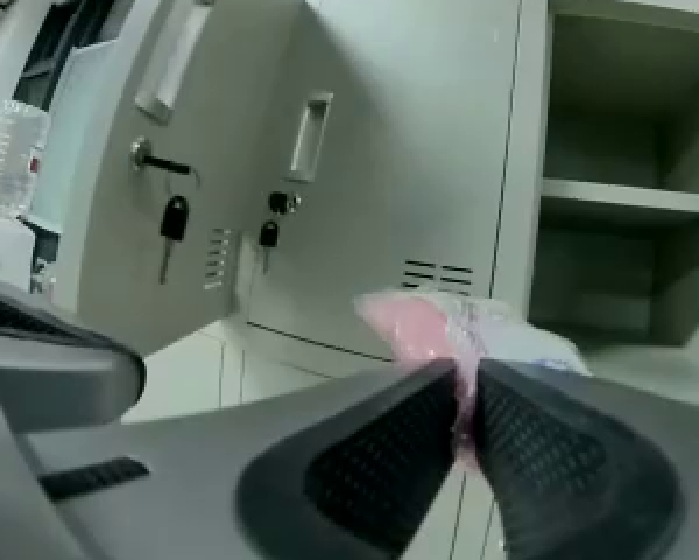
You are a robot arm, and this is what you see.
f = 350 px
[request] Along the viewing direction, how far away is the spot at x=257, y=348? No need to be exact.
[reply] 42 cm
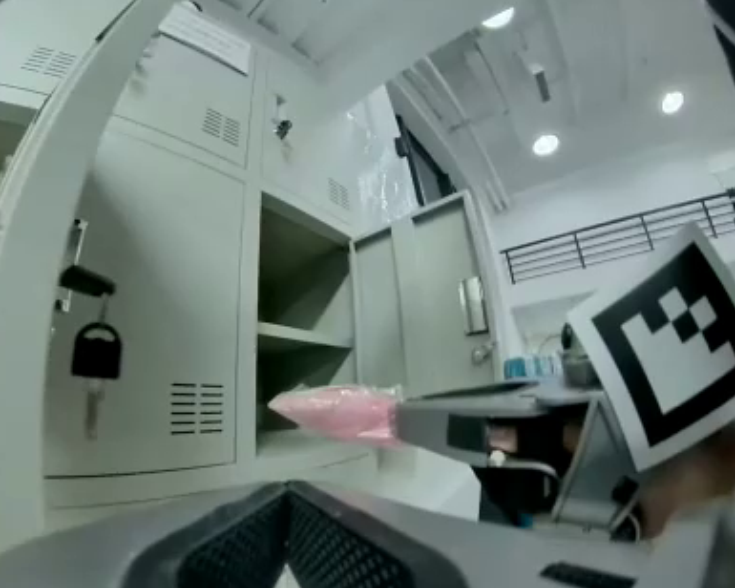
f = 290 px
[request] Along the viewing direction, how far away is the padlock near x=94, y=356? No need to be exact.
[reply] 19 cm
